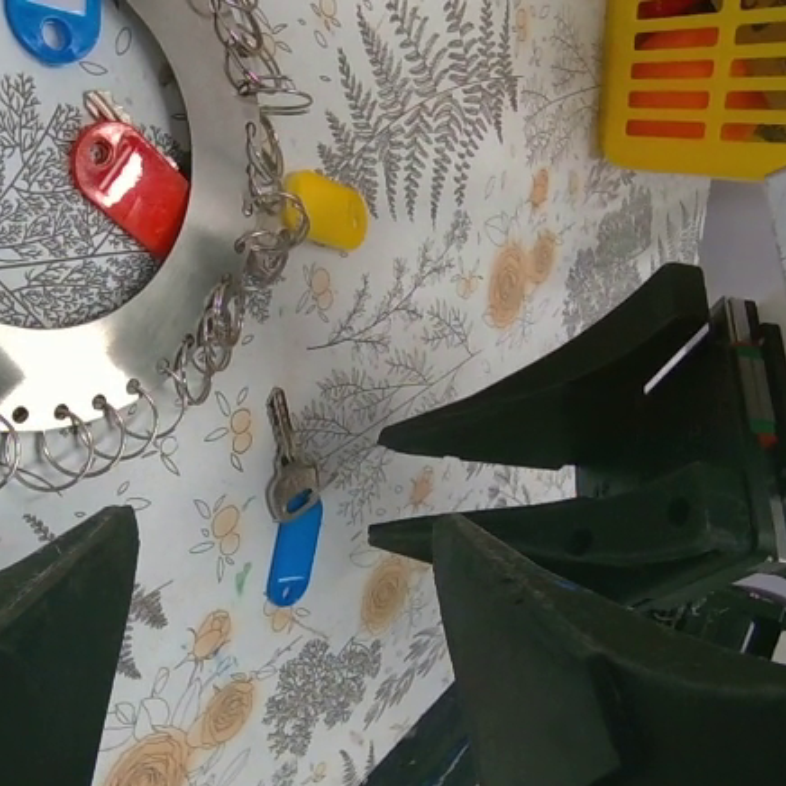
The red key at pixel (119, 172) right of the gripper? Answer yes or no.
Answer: No
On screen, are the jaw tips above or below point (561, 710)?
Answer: The jaw tips appear above point (561, 710) in the shot.
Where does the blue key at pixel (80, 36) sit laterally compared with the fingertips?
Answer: Estimate: 0.050 m to the left.
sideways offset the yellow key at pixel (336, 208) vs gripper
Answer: 0.017 m to the right or so.
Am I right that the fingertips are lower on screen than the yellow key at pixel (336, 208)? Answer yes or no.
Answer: Yes.
